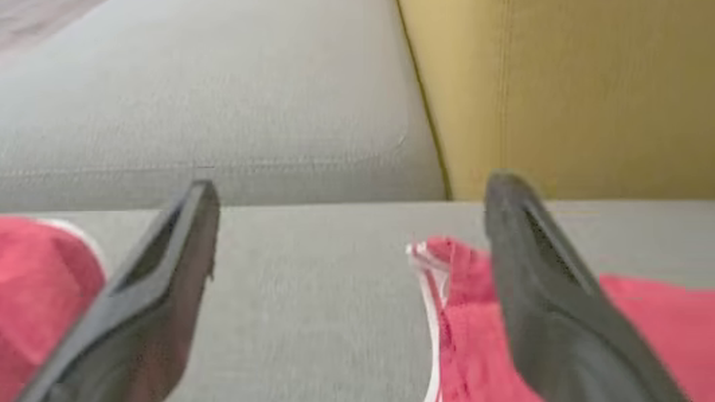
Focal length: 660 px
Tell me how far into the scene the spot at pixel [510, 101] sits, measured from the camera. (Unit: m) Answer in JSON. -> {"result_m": 0.529}
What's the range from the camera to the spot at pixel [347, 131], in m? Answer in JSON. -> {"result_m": 0.633}
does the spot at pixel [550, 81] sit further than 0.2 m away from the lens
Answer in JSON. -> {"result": true}
